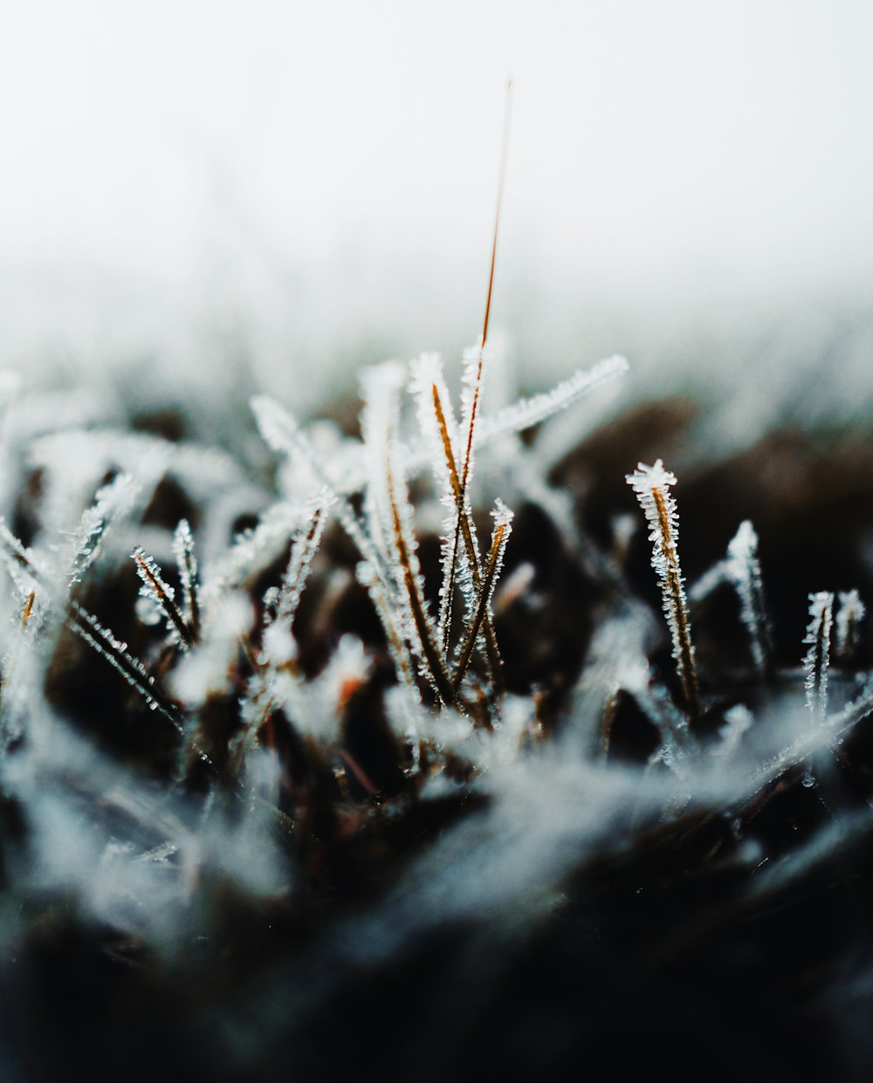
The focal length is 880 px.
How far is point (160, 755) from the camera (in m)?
0.096
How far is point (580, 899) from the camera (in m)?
0.080
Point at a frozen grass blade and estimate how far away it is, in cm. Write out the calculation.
Location: (454, 498)
Opposite edges: (424, 359), (499, 693)
Size in pixels = sqrt((499 - 424)^2 + (693 - 359)^2) = 342 px
Real size ≈ 3.6 cm
Distance = focal length * real size / size in pixels = 880 * 3.6 / 342 = 9.3 cm
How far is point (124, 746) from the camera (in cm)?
9.7
